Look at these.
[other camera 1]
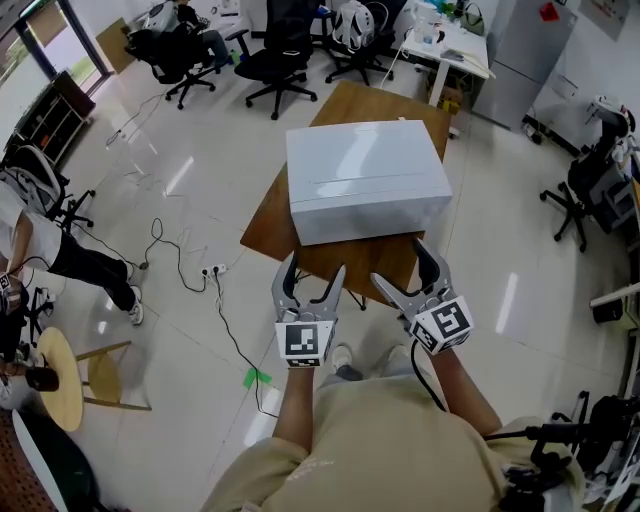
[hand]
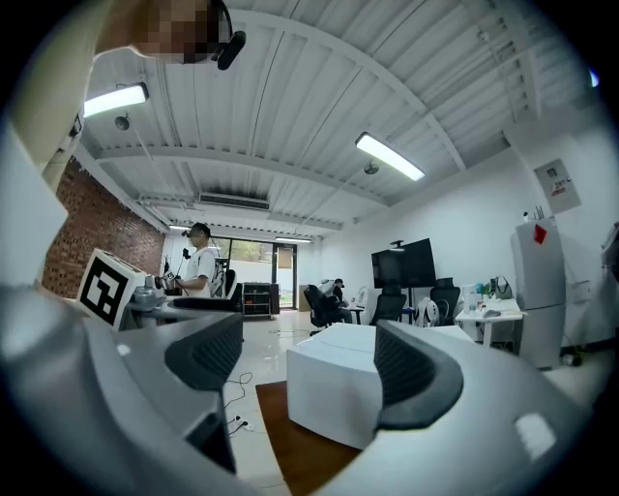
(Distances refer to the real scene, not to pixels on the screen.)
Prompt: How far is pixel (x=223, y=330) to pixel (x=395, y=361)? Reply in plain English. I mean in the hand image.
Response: It comes to 8.9cm.

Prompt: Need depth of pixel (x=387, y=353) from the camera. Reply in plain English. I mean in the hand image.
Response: I'd say 6.2cm.

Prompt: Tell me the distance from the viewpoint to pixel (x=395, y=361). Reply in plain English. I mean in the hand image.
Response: It's roughly 5.6cm from the lens.

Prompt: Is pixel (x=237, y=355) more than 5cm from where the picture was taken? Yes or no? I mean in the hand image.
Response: yes

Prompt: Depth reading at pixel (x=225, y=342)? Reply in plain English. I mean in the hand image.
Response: I'd estimate 6.0cm.

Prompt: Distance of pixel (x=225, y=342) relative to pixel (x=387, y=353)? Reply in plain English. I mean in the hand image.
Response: Close to 8.5cm.

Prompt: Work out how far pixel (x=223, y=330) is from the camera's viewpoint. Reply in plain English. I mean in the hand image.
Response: It's 6.1cm away.

